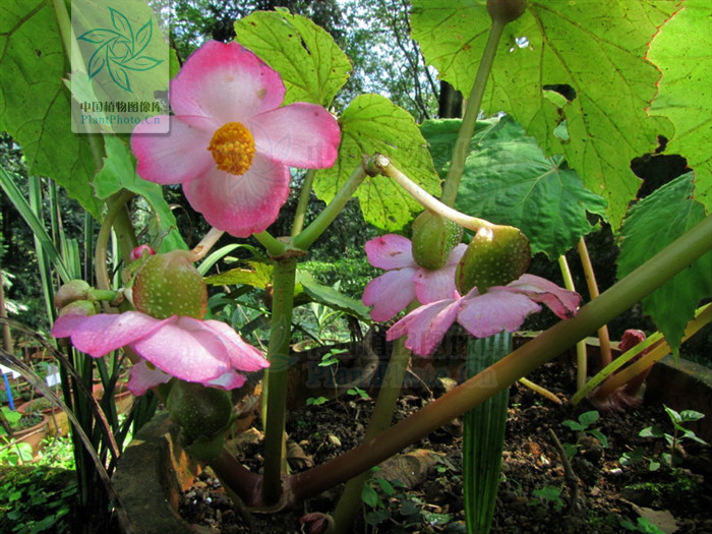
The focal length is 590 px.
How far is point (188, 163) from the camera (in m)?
0.14
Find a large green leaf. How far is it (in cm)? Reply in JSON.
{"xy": [521, 184], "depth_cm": 27.2}
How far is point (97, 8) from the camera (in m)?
0.21
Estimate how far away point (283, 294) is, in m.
0.17
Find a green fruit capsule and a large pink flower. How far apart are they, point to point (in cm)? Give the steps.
Green fruit capsule: pixel (492, 258), depth: about 13.1 cm
Large pink flower: pixel (166, 348), depth: about 11.5 cm
Offset in the image plane: about 7.0 cm
Depth offset = 13.1 - 11.5 = 1.6 cm
Straight-line distance = sqrt(offset in the image plane^2 + depth offset^2) = sqrt(7.0^2 + 1.6^2) = 7.2 cm
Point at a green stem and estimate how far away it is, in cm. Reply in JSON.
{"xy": [277, 376], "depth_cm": 17.3}
